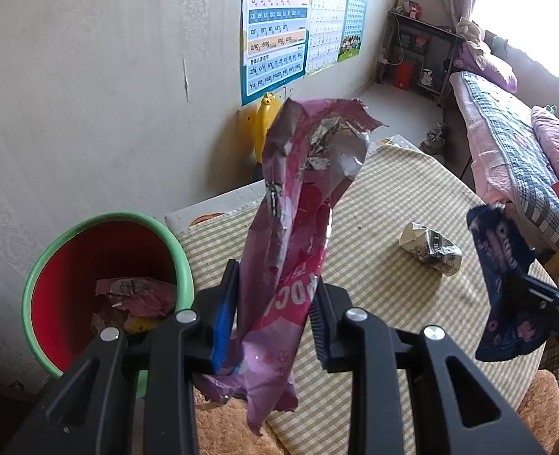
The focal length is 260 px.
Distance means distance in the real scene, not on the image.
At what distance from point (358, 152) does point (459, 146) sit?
1.44m

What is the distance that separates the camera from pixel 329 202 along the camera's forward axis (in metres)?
0.11

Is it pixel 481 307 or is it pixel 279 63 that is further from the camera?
pixel 279 63

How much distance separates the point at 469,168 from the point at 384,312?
2.563 ft

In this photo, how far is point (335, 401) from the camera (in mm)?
220

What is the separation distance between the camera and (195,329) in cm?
7.6

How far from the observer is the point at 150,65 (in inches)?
14.80

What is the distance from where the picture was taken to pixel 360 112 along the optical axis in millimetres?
99

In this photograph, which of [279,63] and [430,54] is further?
[430,54]

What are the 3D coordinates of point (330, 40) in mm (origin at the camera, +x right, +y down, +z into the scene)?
(242, -840, 944)

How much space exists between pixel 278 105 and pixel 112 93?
1.701 ft

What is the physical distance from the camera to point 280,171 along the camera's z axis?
0.276 feet

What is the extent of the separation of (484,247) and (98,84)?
21.25 inches

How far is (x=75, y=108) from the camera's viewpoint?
292 millimetres

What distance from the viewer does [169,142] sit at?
529 mm

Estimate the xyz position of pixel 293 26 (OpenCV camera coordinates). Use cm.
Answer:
(5.1, -65.6, 67.1)

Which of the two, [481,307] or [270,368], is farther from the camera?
[481,307]
